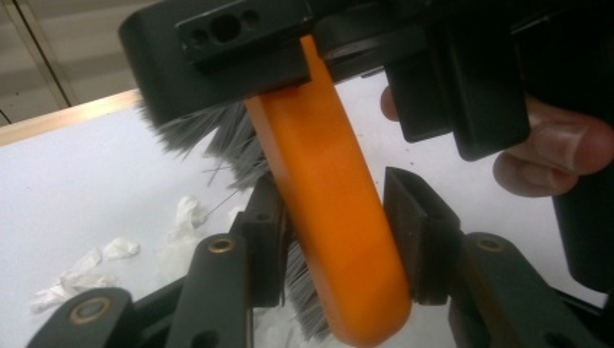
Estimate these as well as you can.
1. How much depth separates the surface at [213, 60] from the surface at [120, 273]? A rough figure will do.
14 cm.
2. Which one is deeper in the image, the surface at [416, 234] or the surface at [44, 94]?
The surface at [44, 94].
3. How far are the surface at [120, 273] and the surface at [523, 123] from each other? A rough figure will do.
23 cm.
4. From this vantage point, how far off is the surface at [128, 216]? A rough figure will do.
24 cm.
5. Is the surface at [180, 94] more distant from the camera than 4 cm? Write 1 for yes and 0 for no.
1
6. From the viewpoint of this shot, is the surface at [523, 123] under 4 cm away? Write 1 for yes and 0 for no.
0
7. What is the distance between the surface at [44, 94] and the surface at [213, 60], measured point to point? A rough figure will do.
149 cm.
